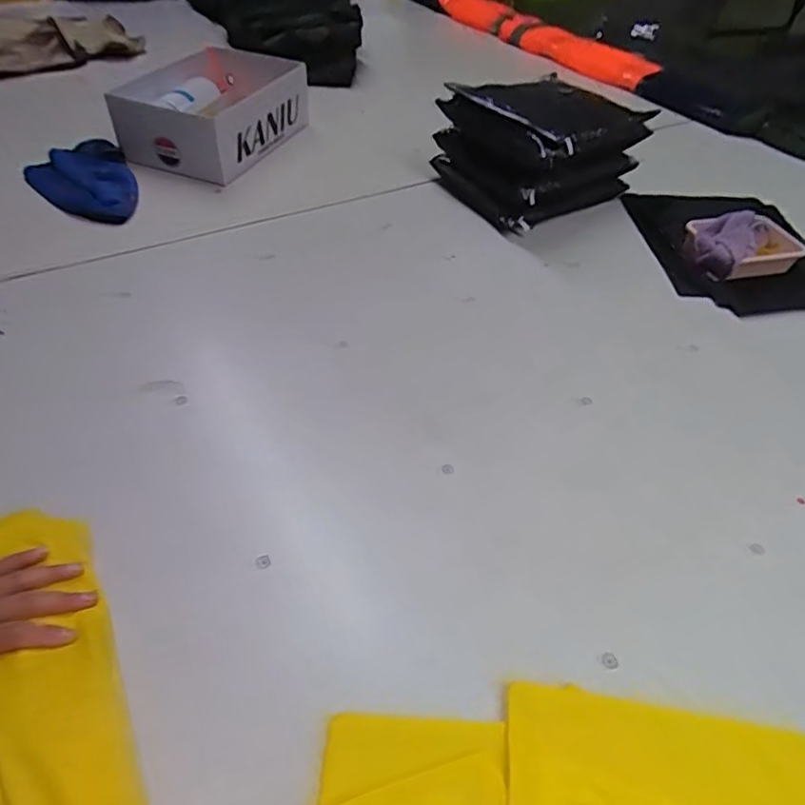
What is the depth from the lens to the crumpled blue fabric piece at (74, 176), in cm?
96.6
